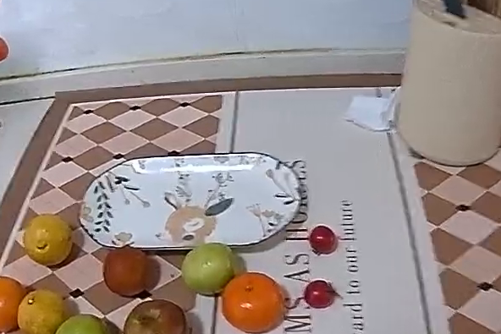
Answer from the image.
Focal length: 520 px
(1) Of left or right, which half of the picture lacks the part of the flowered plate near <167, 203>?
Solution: right
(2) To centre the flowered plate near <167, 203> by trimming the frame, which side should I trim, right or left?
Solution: right
